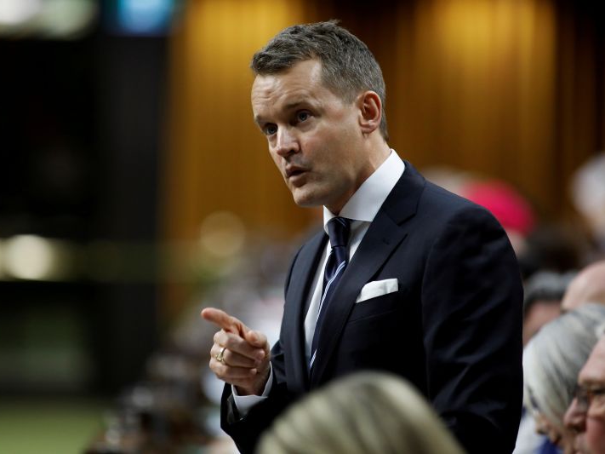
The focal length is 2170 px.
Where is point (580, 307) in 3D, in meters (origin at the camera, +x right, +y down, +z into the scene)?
(0.71, 0.21, 5.55)

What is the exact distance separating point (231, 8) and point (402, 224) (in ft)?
67.1

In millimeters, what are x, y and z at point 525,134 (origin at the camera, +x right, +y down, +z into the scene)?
(2538, -1056, 24689)

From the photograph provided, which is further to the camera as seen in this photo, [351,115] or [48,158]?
[48,158]

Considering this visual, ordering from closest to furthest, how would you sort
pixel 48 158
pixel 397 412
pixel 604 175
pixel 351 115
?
pixel 397 412 → pixel 351 115 → pixel 604 175 → pixel 48 158

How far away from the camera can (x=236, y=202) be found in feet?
80.9

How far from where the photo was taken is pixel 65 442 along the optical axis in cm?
1778

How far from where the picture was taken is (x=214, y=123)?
79.8 feet

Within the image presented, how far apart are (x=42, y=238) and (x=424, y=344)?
19810 millimetres

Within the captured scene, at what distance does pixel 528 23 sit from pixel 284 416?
73.6 ft

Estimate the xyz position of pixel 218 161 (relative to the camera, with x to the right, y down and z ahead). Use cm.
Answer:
(-95, -74, 2445)

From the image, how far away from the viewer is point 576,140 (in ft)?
81.0

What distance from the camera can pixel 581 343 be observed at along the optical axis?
204 inches

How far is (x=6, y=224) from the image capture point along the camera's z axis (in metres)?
23.2

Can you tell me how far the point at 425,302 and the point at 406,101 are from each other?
21.1 m

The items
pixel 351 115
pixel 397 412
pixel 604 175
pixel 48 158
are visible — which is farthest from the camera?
pixel 48 158

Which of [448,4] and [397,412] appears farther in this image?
[448,4]

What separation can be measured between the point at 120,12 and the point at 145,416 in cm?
1624

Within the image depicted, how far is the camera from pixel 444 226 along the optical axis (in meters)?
3.74

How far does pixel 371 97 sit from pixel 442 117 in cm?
2092

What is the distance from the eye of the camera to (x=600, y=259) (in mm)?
11821

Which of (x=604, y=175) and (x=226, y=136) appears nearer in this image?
(x=604, y=175)

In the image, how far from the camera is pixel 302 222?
82.1ft
